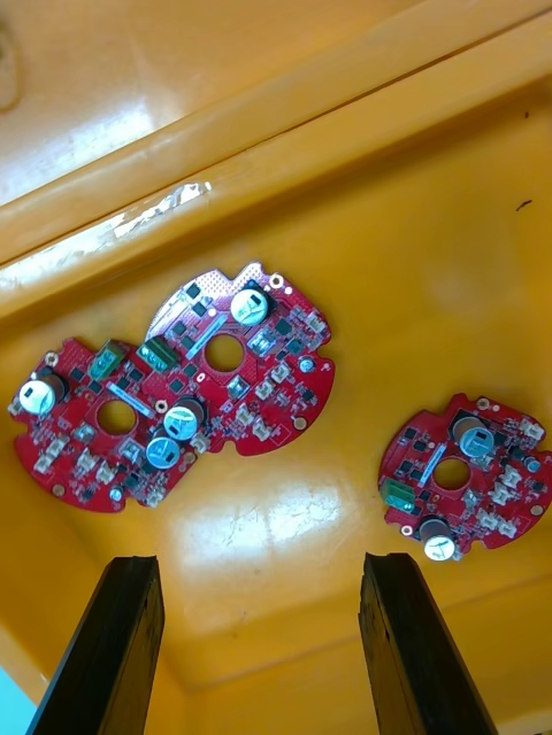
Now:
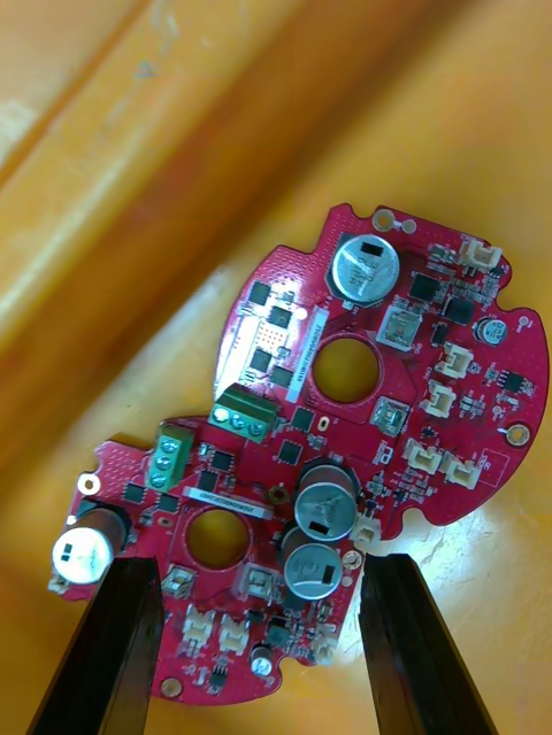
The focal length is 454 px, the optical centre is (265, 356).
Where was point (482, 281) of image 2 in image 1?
[313, 337]
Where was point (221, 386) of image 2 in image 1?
[151, 334]
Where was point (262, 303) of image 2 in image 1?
[193, 297]
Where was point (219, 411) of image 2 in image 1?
[144, 348]
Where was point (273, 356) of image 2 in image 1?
[187, 329]
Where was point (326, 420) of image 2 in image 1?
[202, 376]
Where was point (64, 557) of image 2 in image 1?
[26, 395]
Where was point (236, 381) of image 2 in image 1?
[161, 334]
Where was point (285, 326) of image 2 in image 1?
[200, 315]
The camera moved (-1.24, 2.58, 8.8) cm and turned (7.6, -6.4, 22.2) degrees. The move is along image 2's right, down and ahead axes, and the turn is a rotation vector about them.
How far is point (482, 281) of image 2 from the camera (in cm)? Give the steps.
Same point in image 1: (313, 337)
Lens distortion: small
Without the rotation = (313, 337) rotated by (-7.6, 6.4, -22.2) degrees = (365, 369)
Parallax in x = 365 - 482 = -117 px
Pixels from centre = 365 - 265 = 100 px
Depth = (focal length * move right - pixels from centre * move ahead) / parallax = (454 * (-1.24) - 100 * 8.8) / (-117) = (-562.96 - 880) / (-117) = -1442.96 / (-117) = 12.3 cm
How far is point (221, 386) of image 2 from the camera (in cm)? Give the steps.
Same point in image 1: (151, 334)
Lens distortion: small
Without the rotation = (151, 334) rotated by (-7.6, 6.4, -22.2) degrees = (213, 427)
Parallax in y = 427 - 386 = 41 px
Pixels from centre = 427 - 356 = 71 px
Depth = (focal length * move down - pixels from centre * move ahead) / parallax = (454 * 2.58 - 71 * 8.8) / 41 = (1171.32 - 624.8) / 41 = 546.52 / 41 = 13.3 cm
